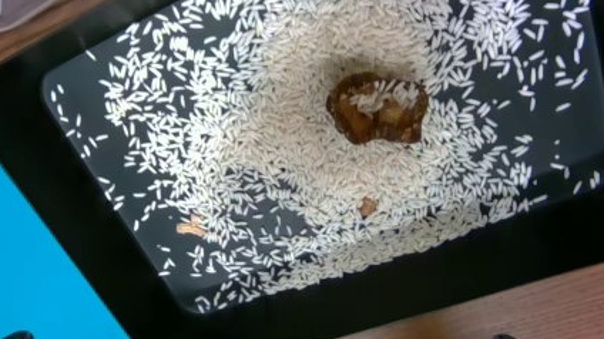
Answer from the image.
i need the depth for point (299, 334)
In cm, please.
24.9 cm.
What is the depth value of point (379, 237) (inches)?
10.1 in.
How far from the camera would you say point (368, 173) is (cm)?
23.8 cm.
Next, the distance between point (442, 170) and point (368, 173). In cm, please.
3.7 cm.
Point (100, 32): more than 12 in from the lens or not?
No.
